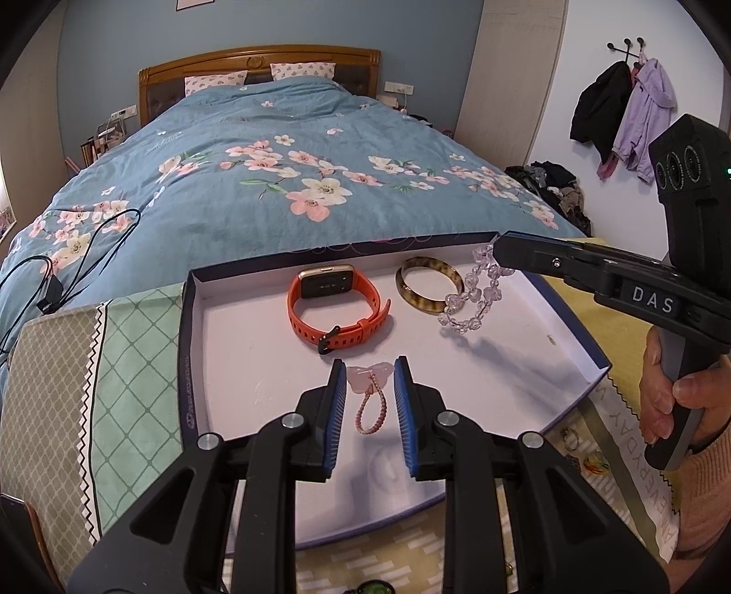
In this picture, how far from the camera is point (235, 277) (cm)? 19.6
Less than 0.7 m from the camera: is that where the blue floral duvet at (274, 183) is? Yes.
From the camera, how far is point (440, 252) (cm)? 26.3
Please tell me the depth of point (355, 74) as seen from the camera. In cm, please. 156.7
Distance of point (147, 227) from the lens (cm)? 33.0
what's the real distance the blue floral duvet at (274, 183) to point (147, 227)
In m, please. 0.232
